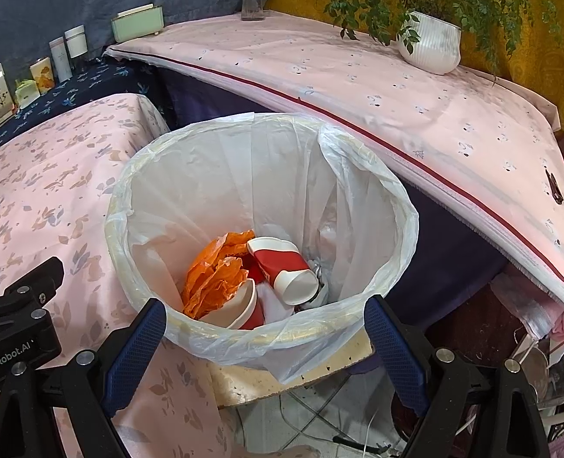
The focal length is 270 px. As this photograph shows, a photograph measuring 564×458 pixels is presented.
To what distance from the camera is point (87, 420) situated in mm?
39

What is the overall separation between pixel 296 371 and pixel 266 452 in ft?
2.250

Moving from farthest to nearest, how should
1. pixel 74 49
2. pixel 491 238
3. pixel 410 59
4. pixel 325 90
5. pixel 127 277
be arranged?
pixel 74 49 → pixel 410 59 → pixel 325 90 → pixel 491 238 → pixel 127 277

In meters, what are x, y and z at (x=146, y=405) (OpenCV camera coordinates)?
(-0.079, 0.106, 0.120)

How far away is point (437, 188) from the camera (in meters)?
0.221

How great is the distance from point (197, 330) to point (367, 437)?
2.780 ft

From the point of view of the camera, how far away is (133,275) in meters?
0.150

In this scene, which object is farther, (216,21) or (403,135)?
(216,21)

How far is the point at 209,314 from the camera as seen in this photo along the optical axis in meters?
0.271

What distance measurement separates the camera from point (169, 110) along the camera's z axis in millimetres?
796

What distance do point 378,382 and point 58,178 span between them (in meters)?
0.974

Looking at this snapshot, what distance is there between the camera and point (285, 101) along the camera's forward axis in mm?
308

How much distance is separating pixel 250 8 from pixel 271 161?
94.8 cm

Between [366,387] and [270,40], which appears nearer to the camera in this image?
[270,40]

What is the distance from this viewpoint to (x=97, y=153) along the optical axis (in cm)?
25.8

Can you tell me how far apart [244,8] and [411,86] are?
87.9cm

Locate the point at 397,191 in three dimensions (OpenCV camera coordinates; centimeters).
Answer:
(9.4, -3.0, 20.3)

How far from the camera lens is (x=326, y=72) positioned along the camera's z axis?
0.349 metres

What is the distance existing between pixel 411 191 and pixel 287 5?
111.6 cm

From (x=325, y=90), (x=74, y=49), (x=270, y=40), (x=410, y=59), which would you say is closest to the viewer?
(x=325, y=90)

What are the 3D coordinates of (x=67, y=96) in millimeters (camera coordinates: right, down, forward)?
(-614, -390, 523)

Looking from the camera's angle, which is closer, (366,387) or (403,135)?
(403,135)

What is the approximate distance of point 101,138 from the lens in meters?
0.279
